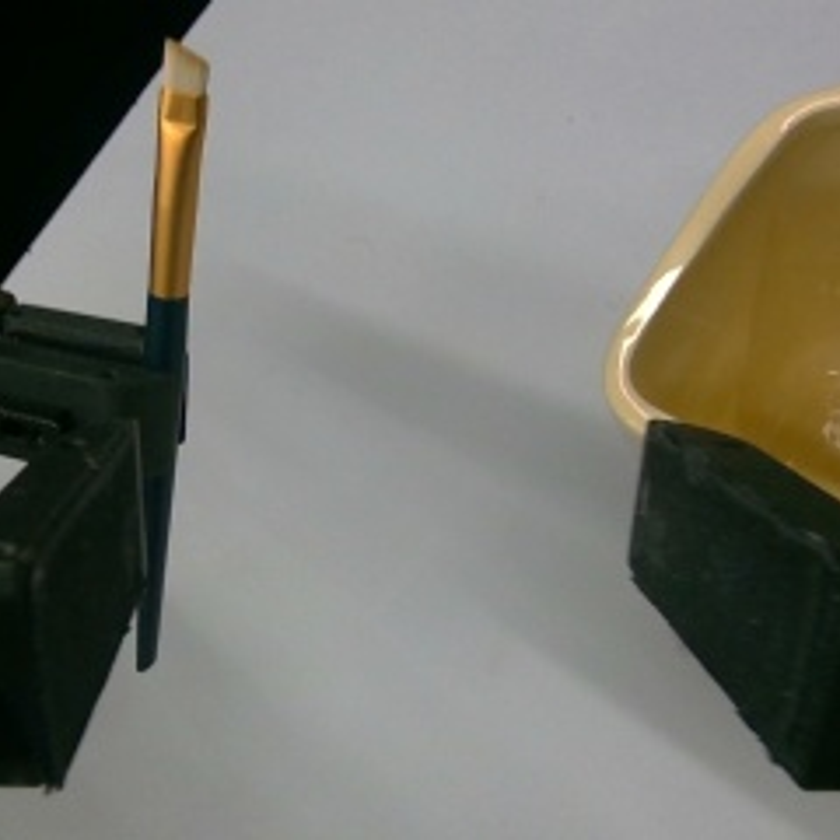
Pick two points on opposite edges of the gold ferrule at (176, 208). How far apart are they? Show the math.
Real size ≈ 3.4 cm
Edge pixels: (171, 299), (183, 97)
Size in pixels = sqrt((183 - 171)^2 + (299 - 97)^2) = 202 px
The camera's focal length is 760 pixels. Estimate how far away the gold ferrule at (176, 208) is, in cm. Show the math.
Distance = focal length * real size / size in pixels = 760 * 3.4 / 202 = 12.8 cm
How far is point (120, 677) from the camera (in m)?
0.327
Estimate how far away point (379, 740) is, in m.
0.256
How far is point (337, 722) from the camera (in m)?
0.267
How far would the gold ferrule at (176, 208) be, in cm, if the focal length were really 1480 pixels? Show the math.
Distance = focal length * real size / size in pixels = 1480 * 3.4 / 202 = 24.9 cm
